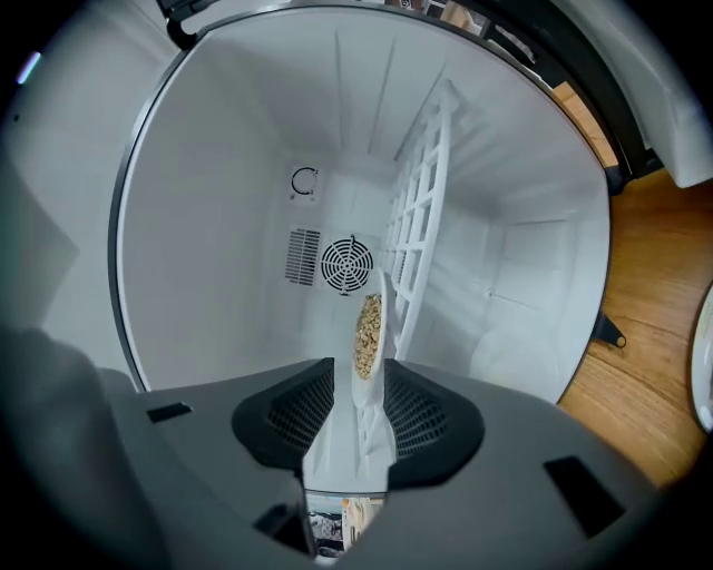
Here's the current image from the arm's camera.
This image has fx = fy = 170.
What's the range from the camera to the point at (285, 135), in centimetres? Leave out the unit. 17.6
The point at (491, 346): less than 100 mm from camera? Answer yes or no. no
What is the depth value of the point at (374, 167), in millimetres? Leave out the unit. 229
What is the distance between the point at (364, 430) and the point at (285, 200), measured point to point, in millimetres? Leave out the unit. 319
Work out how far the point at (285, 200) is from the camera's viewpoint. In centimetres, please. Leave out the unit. 24.0
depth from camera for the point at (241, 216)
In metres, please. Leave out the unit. 0.170
